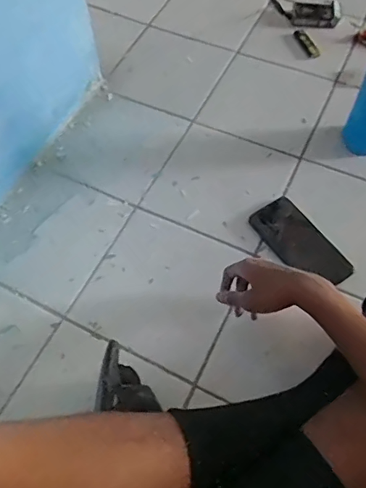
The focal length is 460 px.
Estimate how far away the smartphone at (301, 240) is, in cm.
67.1
